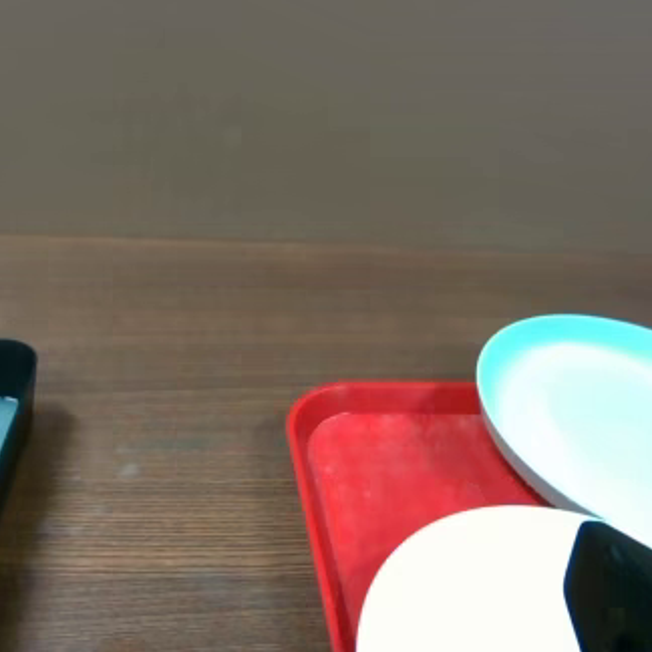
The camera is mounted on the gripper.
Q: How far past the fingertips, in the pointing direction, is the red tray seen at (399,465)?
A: 221 millimeters
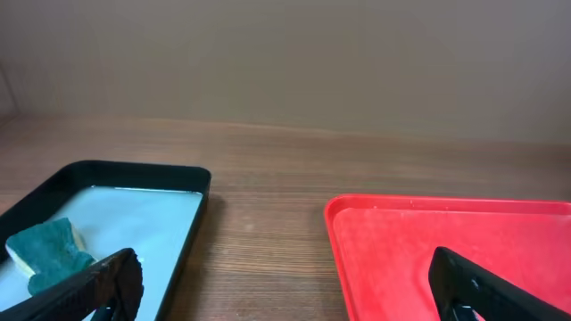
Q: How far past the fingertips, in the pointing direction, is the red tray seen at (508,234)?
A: 221 millimeters
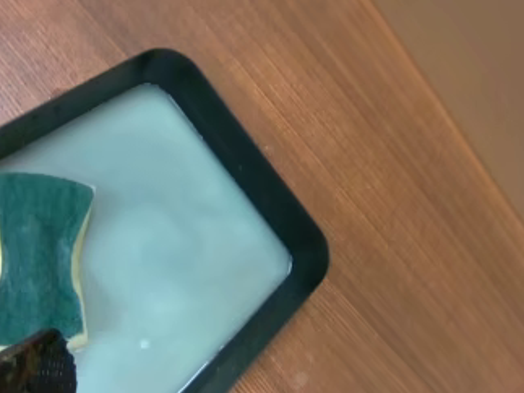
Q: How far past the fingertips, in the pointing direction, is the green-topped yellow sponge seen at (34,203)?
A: 166 millimeters
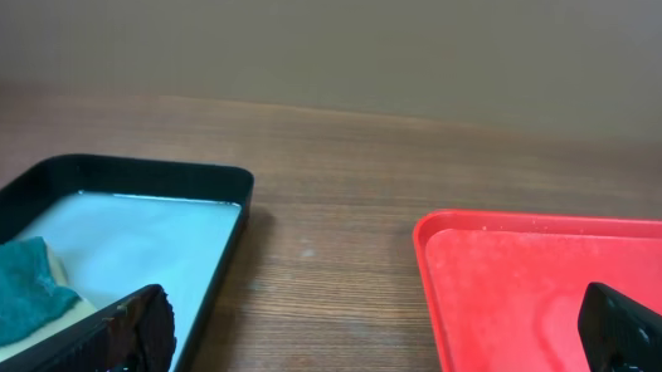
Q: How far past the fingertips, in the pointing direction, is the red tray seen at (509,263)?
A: 217 millimeters
